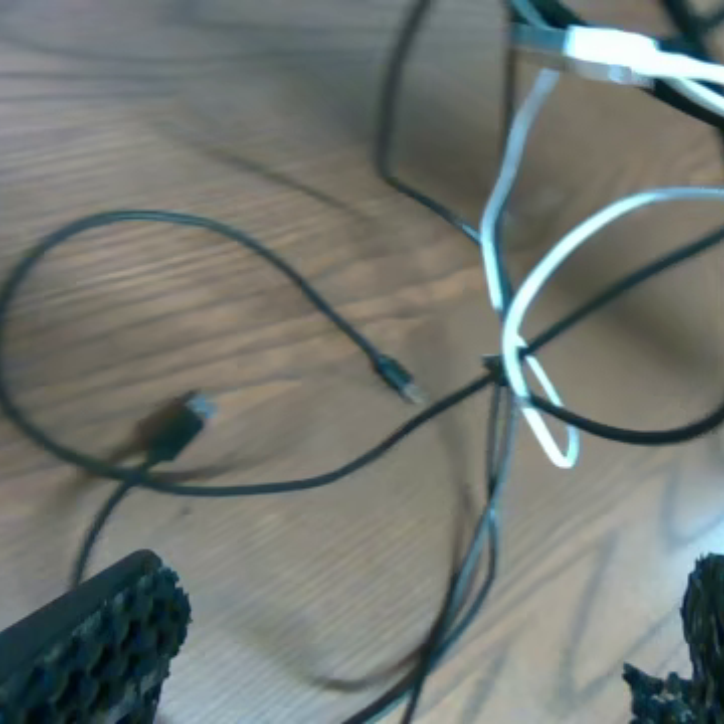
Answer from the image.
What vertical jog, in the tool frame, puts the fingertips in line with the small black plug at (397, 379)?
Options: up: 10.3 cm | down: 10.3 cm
down: 10.3 cm
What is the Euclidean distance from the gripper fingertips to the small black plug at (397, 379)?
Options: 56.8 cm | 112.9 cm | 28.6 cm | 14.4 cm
28.6 cm
